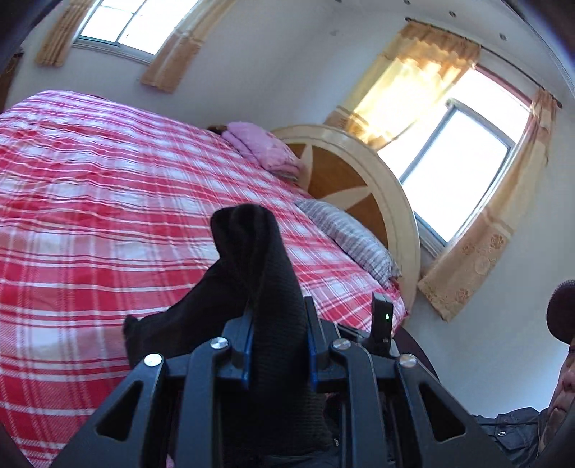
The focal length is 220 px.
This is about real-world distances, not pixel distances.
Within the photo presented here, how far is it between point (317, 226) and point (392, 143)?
87.2cm

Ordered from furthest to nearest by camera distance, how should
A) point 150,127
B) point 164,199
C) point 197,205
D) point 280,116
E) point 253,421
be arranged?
point 280,116 → point 150,127 → point 197,205 → point 164,199 → point 253,421

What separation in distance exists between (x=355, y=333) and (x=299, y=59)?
8.543ft

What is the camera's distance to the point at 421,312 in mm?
1023

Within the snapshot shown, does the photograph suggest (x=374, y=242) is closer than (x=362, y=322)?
No

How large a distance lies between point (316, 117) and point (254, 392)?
6.328 ft

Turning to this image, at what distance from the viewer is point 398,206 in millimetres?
1151

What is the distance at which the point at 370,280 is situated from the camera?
0.797 meters

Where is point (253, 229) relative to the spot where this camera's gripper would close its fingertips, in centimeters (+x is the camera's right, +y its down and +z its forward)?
(-1.5, -4.4, -0.2)

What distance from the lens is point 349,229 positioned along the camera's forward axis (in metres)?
1.038

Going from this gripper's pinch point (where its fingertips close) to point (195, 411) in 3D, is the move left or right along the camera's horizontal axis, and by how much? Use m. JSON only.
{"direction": "left", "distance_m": 0.023}

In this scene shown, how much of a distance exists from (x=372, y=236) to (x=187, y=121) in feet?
6.796

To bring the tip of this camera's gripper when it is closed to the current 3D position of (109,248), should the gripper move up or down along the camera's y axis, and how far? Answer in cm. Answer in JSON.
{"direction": "up", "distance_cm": 3.0}

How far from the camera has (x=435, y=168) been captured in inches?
44.09

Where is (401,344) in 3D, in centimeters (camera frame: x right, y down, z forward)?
(45.0, 36.8, 67.0)

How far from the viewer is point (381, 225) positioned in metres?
1.217

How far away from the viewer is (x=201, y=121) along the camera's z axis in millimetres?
1972

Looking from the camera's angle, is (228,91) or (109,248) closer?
(109,248)

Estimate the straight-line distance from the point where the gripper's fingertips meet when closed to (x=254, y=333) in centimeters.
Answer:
4.6

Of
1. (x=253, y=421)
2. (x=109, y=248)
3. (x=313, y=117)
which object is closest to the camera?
(x=253, y=421)

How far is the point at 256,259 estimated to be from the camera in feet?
0.388

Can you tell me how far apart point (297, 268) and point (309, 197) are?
3.152ft

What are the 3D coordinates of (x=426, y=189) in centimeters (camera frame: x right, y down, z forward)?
(95.1, -36.9, 117.4)

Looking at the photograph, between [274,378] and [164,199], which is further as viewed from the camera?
[164,199]

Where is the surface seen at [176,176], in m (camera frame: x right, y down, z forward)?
(-0.318, -0.210, 0.593)

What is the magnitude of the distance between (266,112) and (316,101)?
622 mm

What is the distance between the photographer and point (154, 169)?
1.796 feet
